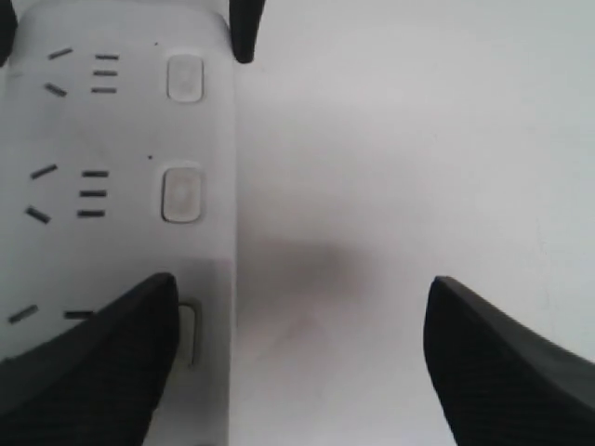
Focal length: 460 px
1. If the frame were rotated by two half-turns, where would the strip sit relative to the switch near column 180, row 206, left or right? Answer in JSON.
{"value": "left"}
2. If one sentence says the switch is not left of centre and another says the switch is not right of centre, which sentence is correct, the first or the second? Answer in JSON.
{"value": "the second"}
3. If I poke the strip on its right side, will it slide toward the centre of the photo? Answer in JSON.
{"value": "no"}
